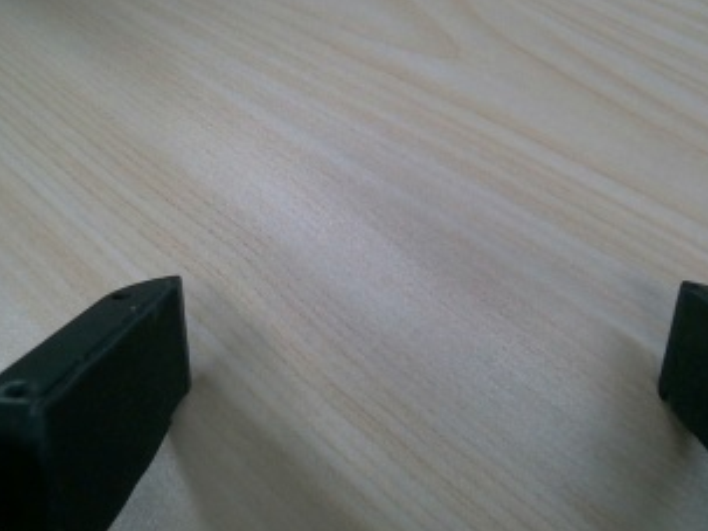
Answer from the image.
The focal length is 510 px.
<question>I need to know which is nearer the camera, the spot at pixel [66, 396] or the spot at pixel [566, 295]. Reply in plain English.</question>
<answer>Comparing the spot at pixel [66, 396] and the spot at pixel [566, 295], the smaller distance from the camera belongs to the spot at pixel [66, 396].</answer>
<question>In the actual world, the spot at pixel [66, 396] is how far from the spot at pixel [699, 148] in inches? Reply in plain English.</question>
<answer>Going straight from the spot at pixel [66, 396] to the spot at pixel [699, 148] covers 5.6 in.</answer>
<question>I need the actual distance from the spot at pixel [601, 403] to the spot at pixel [547, 155], not the on-screen one. Use inches. Reply in plain English.</question>
<answer>A straight line from the spot at pixel [601, 403] to the spot at pixel [547, 155] would be 2.4 in long.</answer>
<question>Tell me if the spot at pixel [601, 403] is nearer to the camera than 6.3 in. Write 1 for yes and 0 for no.</question>
<answer>1</answer>
<question>Depth of the spot at pixel [178, 202] from the viewer in inches? Reply in plain English.</question>
<answer>The camera depth at the spot at pixel [178, 202] is 4.7 in.</answer>
<question>Judge whether the spot at pixel [690, 120] lies more than 3 in away from the camera. Write 1 for yes and 0 for no.</question>
<answer>1</answer>
<question>distance camera the spot at pixel [699, 148]
Use inches. Reply in plain English.</question>
<answer>The spot at pixel [699, 148] appears at a camera distance of 4.8 in.</answer>
<question>For this image, is the spot at pixel [547, 155] less than 6.5 in away from the camera? Write 1 for yes and 0 for no.</question>
<answer>1</answer>
